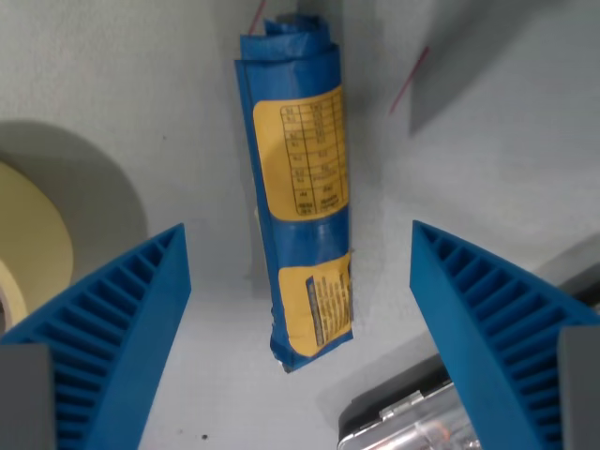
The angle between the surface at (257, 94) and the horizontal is 33°.
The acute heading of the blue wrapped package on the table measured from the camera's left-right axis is 85°.
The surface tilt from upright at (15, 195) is 1°.
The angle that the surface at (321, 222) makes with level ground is 12°.
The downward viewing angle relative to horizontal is 64°.
